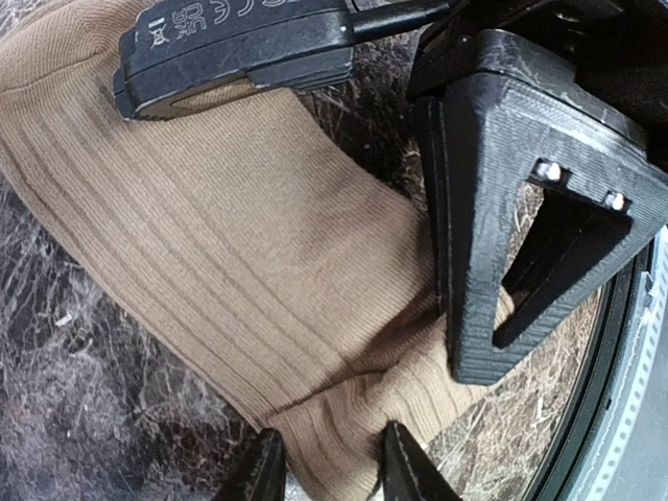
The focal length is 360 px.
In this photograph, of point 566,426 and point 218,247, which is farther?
point 566,426

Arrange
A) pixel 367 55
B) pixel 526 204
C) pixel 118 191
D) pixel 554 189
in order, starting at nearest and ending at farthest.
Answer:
pixel 554 189
pixel 118 191
pixel 367 55
pixel 526 204

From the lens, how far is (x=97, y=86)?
8.1cm

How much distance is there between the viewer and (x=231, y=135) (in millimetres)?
95

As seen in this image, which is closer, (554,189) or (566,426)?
(554,189)

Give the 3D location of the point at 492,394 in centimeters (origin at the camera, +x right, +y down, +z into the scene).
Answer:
(6.9, 5.9, 12.9)

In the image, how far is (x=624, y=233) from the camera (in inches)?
2.60

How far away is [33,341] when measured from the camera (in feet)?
0.249

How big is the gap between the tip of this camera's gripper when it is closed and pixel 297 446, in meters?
0.010

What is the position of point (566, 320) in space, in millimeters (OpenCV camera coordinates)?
(121, 35, 149)

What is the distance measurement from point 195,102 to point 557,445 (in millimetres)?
223

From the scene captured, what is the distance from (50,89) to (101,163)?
3.0 centimetres

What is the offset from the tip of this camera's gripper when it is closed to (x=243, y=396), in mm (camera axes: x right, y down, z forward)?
(-26, -13, 3)

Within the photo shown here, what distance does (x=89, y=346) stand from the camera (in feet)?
0.270

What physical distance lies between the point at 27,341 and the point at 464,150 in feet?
0.396

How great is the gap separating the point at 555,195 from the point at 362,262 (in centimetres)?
6.6

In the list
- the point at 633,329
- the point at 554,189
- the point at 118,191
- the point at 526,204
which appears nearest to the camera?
the point at 554,189

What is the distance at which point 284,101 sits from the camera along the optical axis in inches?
3.90

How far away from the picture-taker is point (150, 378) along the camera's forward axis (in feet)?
0.288

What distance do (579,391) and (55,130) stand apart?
256 mm

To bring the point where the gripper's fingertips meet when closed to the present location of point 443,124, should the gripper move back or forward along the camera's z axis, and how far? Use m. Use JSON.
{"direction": "back", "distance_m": 0.023}

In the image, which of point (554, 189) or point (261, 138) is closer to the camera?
point (554, 189)

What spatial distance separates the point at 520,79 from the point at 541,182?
2.2 cm

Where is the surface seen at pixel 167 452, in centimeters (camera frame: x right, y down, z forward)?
(-4.6, 5.9, 8.7)

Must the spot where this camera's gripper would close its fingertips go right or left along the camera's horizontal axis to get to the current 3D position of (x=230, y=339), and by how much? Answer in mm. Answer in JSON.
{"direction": "left", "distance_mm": 28}

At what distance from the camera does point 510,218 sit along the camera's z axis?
0.066 m

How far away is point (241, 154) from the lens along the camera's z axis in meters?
0.097
